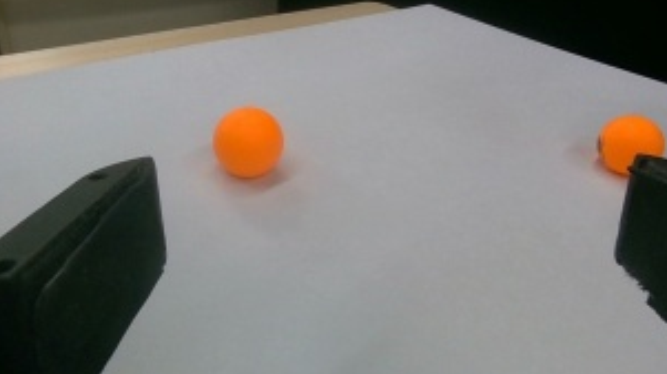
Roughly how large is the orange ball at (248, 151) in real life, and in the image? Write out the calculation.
True span ≈ 4.0 cm
Opposite edges: (248, 107), (248, 178)
Span in pixels = 178 − 107 = 71 px
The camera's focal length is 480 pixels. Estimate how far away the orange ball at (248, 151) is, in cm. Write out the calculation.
Distance from the camera = focal length × true span / span in pixels = 480 × 4.0 / 71 = 27.0 cm
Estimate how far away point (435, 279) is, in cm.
22.8
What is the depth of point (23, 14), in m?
1.317
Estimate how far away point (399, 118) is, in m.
0.367
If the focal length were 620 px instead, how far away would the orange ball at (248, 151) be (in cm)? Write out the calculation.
Distance from the camera = focal length × true span / span in pixels = 620 × 4.0 / 71 = 34.9 cm
